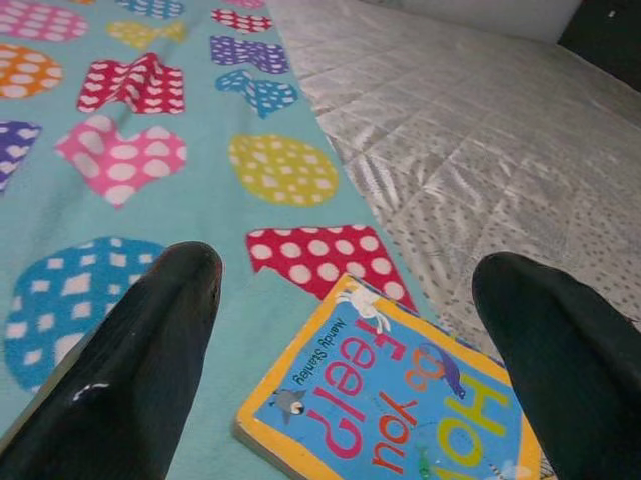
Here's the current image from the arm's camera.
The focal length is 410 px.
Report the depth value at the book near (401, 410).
It's roughly 0.275 m from the lens.
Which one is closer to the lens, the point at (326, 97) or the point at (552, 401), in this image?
The point at (552, 401) is closer to the camera.
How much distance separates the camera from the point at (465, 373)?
Around 0.313 m.
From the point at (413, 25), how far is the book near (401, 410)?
Looks like 1.227 m.
